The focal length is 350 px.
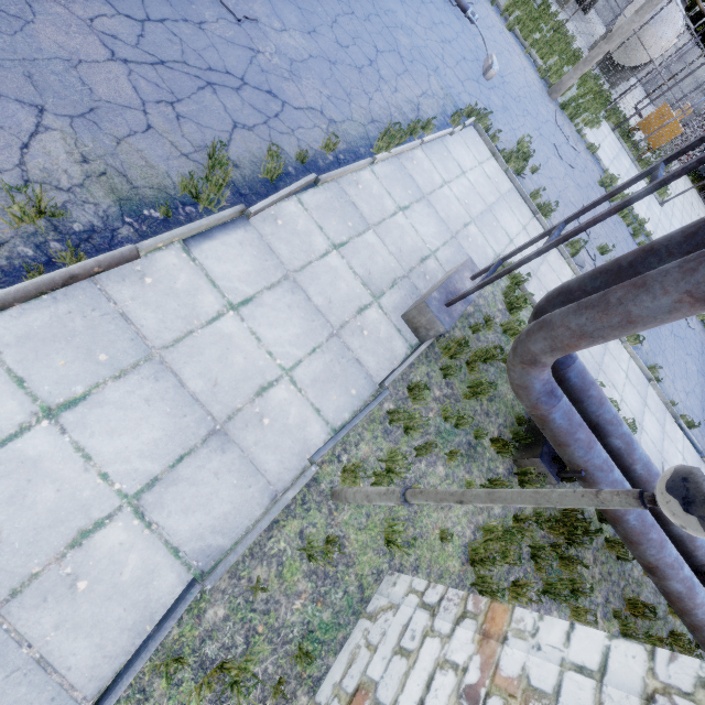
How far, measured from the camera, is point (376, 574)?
4141 mm

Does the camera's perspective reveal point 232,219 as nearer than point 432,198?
Yes

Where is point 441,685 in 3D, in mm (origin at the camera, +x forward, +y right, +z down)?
(2742, 690, 2592)

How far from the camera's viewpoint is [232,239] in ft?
14.7

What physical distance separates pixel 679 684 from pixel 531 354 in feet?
11.1

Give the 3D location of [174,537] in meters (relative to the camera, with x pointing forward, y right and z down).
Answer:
(3.21, -1.62, 1.68)

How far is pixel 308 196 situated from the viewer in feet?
18.0

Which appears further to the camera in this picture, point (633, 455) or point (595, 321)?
point (633, 455)

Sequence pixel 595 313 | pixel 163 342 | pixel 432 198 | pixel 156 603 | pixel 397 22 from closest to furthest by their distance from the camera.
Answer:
pixel 156 603, pixel 163 342, pixel 595 313, pixel 432 198, pixel 397 22

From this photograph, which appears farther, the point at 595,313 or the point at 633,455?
the point at 633,455

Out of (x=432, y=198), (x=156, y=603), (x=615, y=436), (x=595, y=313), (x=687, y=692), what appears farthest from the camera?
(x=432, y=198)

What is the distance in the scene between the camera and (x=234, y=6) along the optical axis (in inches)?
233

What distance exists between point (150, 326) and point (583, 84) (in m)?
24.2

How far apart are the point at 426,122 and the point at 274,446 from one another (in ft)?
25.3

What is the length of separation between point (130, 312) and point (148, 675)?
3.20m

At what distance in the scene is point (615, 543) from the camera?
6.69 metres

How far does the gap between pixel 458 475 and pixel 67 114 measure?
672cm

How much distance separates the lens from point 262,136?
5.38m

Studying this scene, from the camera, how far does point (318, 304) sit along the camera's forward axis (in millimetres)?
4941

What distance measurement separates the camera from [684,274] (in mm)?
3410

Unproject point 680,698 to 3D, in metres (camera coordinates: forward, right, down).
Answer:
(1.89, 1.76, 1.86)

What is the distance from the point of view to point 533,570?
217 inches

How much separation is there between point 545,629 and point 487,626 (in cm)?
48
